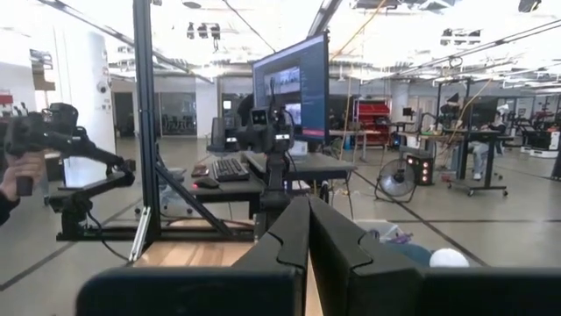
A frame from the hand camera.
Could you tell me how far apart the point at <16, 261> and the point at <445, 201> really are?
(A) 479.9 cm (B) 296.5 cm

A

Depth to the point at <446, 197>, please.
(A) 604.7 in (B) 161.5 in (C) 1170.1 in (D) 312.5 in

B

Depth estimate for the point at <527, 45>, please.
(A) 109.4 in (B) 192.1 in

B

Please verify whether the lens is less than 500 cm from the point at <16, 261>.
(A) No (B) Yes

B

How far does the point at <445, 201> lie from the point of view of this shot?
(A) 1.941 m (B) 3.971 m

B

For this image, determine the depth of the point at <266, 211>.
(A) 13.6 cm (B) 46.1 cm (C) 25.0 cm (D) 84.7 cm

D

